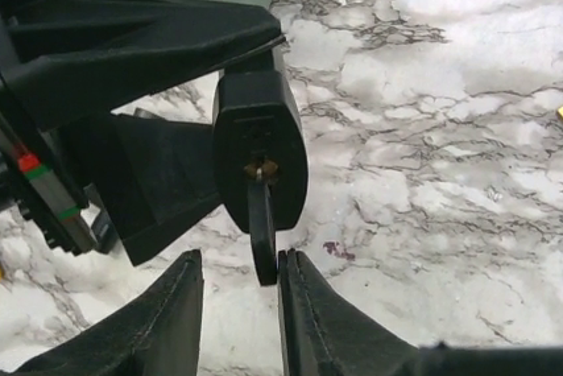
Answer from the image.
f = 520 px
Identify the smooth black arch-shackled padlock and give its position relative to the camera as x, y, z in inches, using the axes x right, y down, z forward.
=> (-0.1, -0.7, 6.1)
